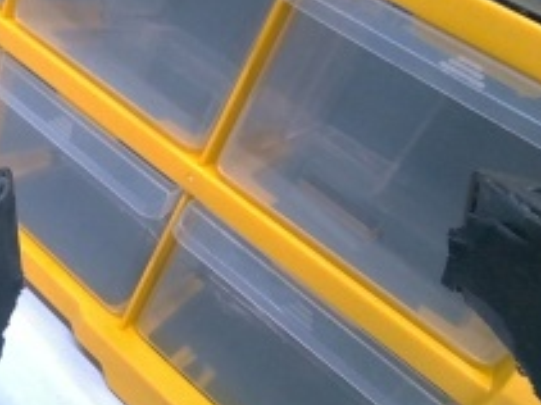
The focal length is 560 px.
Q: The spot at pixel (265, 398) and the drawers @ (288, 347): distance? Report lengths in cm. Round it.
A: 3
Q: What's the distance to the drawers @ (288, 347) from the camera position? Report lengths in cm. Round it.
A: 22
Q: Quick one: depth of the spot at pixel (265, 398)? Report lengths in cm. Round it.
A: 23
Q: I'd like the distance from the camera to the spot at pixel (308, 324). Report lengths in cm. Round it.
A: 20
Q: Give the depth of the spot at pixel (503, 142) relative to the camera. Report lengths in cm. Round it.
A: 16
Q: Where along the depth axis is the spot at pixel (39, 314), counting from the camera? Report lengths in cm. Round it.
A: 27
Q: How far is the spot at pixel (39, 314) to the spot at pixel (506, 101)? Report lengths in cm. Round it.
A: 22
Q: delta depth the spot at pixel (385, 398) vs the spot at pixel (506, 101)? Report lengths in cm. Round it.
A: 4
